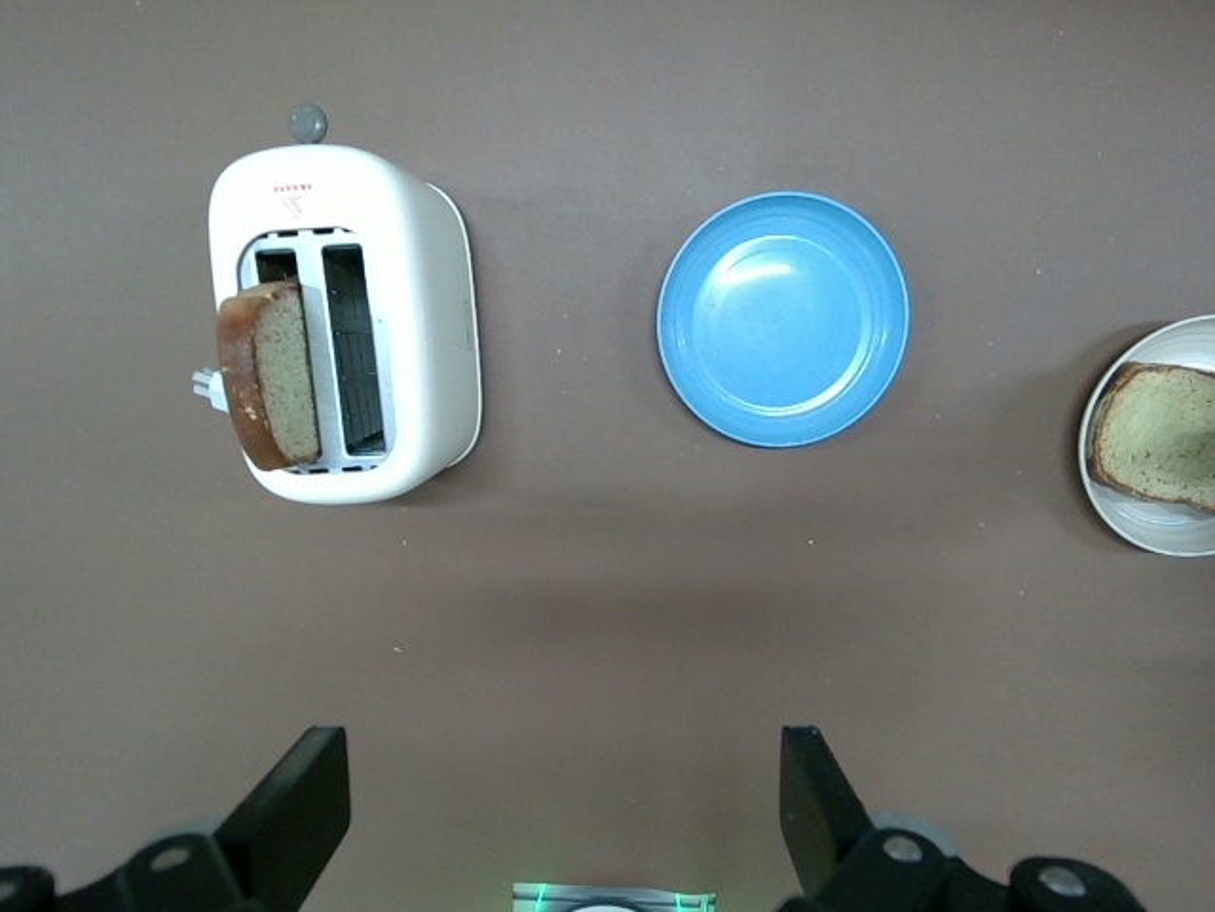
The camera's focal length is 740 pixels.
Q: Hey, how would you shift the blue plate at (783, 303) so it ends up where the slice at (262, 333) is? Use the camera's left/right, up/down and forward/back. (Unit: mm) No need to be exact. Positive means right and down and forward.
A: [-327, 59, -194]
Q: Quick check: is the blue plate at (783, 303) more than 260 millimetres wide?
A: nope
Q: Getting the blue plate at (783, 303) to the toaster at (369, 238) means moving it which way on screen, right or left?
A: left
